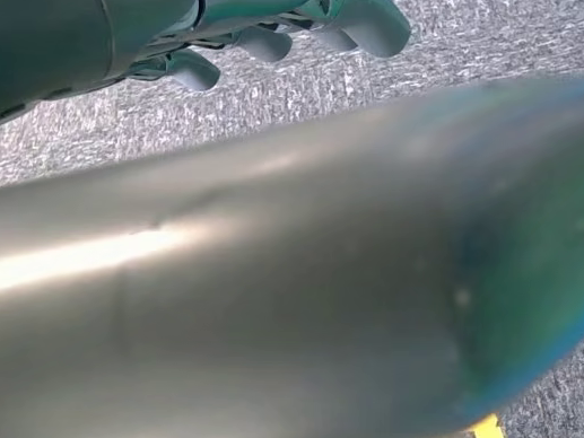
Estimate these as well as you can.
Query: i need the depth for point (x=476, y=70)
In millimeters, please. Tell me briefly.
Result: The estimated depth of point (x=476, y=70) from the camera is 671 millimeters.
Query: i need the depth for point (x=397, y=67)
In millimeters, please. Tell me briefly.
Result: The estimated depth of point (x=397, y=67) from the camera is 705 millimeters.
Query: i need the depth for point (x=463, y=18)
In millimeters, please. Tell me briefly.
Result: The estimated depth of point (x=463, y=18) from the camera is 707 millimeters.
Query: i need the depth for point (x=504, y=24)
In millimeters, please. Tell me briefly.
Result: The estimated depth of point (x=504, y=24) from the camera is 686 millimeters.
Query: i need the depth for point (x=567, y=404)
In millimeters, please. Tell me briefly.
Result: The estimated depth of point (x=567, y=404) from the camera is 499 millimeters.
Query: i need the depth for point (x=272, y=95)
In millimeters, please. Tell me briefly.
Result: The estimated depth of point (x=272, y=95) from the camera is 743 millimeters.
